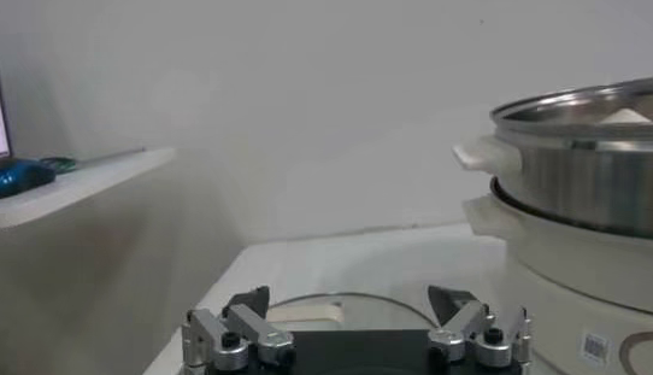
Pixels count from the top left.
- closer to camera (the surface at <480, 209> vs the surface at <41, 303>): surface at <480, 209>
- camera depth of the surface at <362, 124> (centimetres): 67.6
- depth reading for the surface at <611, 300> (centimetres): 27.3
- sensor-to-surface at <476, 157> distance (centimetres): 33.1
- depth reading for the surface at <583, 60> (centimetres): 60.6
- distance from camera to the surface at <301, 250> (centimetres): 69.3
